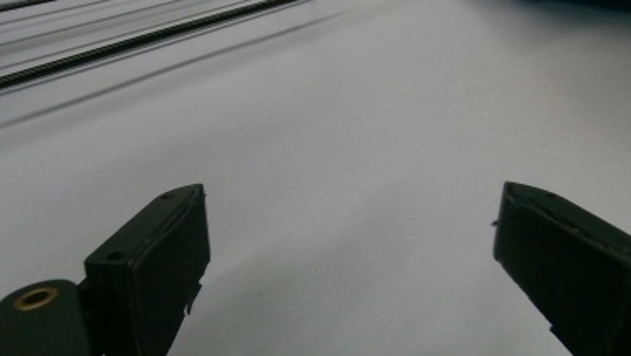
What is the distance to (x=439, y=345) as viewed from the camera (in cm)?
12.1

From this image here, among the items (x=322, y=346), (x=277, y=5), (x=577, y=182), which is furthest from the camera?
(x=277, y=5)

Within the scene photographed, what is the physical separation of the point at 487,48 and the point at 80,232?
242 millimetres

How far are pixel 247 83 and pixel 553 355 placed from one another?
0.565 feet

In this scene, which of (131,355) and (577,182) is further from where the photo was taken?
(577,182)

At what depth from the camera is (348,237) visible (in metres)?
0.141

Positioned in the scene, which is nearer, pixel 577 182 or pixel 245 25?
pixel 577 182

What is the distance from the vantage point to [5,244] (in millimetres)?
124

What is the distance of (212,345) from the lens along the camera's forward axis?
0.113 metres

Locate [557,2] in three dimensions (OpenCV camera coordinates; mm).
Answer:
(186, -135, 276)

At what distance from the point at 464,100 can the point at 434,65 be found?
0.030 m

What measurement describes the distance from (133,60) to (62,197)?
0.276 ft

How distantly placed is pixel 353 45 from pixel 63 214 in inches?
6.67

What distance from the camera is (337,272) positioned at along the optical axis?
132 millimetres

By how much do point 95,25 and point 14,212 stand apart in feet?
0.388

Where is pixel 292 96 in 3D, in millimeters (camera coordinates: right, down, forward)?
(-12, -41, 183)

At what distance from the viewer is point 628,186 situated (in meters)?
0.173

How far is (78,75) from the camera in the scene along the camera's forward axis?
0.574 feet

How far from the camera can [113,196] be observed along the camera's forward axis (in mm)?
140

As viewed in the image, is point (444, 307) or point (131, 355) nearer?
point (131, 355)

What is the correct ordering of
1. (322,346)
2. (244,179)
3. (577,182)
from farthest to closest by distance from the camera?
(577,182)
(244,179)
(322,346)

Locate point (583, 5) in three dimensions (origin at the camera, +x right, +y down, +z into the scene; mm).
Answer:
(208, -133, 278)

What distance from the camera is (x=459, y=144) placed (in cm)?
17.7
